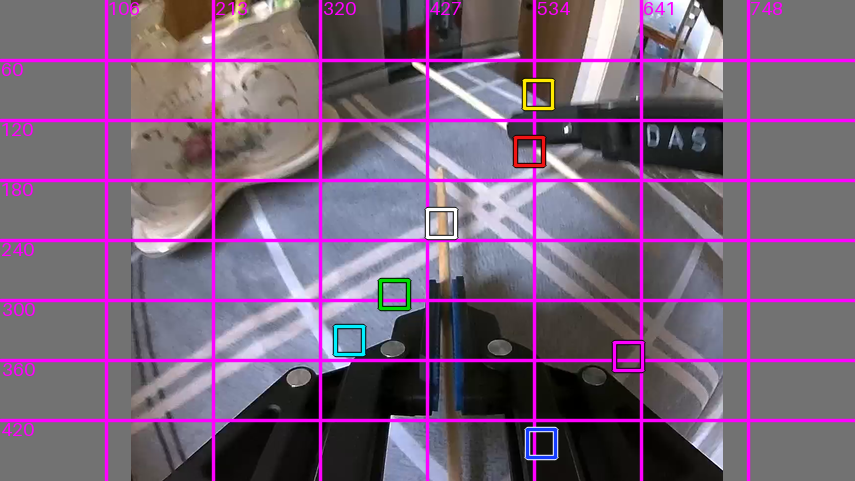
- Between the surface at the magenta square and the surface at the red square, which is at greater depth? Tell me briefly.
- The surface at the red square lies farther out.
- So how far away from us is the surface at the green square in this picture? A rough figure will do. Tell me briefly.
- The surface at the green square sits about 6 inches away.
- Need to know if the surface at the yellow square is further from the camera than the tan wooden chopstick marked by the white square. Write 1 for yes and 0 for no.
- 1
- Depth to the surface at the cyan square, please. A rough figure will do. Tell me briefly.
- Looks like 5 inches.
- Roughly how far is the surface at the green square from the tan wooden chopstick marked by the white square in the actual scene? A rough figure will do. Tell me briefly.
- Roughly 2 inches in a straight line.
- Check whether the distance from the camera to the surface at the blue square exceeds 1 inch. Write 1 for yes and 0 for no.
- 1
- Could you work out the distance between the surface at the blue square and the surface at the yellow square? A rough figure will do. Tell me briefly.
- approx 41 inches
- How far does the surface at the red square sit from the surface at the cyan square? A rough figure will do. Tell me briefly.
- roughly 7 inches
